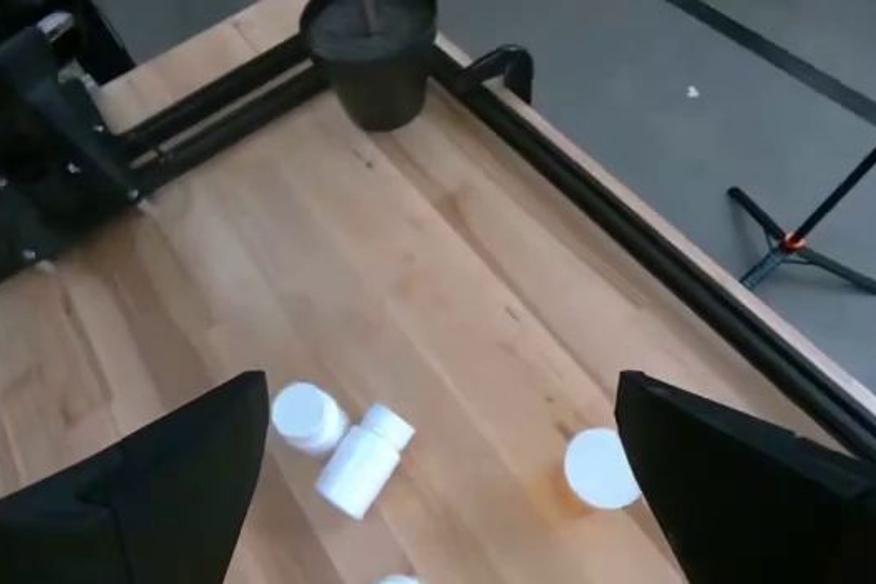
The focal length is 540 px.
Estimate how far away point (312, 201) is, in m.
0.500
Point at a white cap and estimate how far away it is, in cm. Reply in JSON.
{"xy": [601, 481], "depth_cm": 30.1}
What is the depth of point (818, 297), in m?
1.256
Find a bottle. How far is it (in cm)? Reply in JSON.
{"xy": [365, 458], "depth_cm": 35.1}
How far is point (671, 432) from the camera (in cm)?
8.9
